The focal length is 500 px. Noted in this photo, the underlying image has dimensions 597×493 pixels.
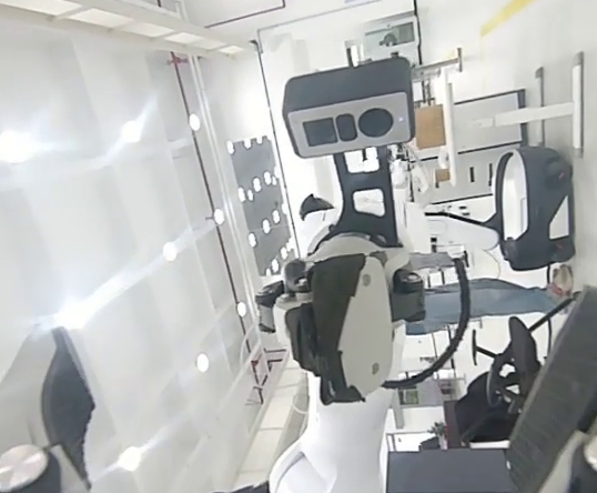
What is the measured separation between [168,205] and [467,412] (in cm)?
500.2

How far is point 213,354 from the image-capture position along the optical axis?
6.855m

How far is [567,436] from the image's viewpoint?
7.6cm

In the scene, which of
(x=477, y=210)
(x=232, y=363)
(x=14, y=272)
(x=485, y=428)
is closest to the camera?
(x=485, y=428)

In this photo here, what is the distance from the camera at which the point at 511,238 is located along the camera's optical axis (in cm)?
287.1

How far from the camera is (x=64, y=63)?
230.57 inches

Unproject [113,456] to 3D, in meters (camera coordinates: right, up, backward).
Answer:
(-2.002, -2.304, -5.195)

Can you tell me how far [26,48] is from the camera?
5530 mm

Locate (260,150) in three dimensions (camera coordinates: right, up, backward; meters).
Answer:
(-0.550, 1.345, -7.353)

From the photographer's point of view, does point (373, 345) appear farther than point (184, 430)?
No

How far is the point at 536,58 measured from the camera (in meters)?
3.096

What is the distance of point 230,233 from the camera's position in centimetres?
743.2

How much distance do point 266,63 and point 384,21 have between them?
1.740 meters

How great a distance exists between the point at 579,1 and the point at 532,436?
9.459ft

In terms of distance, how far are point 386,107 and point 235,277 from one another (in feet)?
23.994

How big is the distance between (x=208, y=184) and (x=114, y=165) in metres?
1.628

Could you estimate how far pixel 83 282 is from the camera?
5.425 meters

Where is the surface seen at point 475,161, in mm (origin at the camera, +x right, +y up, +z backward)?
(1239, 572, -3493)

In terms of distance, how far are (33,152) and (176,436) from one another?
3647mm

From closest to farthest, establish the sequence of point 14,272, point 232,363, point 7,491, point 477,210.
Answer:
point 7,491 → point 477,210 → point 14,272 → point 232,363

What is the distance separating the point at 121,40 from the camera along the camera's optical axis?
6579mm

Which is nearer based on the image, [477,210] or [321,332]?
[321,332]

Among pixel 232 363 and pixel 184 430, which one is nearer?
pixel 184 430
